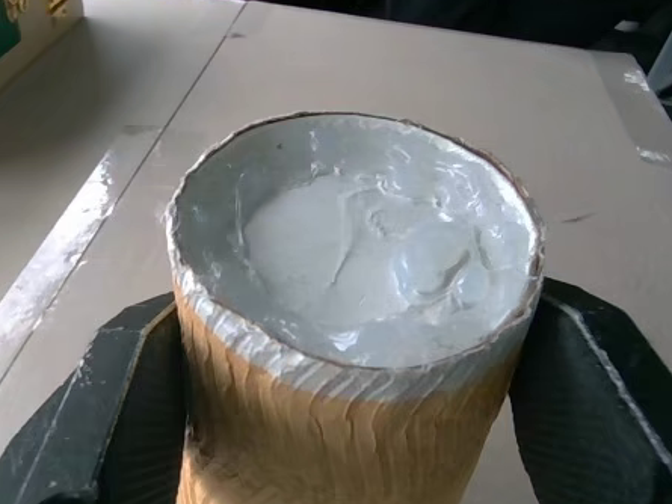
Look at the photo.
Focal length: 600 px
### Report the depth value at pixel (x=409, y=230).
about 8.8 cm

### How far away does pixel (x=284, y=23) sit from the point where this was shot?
about 57.7 cm

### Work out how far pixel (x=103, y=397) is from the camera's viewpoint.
about 6.5 cm

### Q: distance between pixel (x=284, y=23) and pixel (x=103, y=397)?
about 56.4 cm

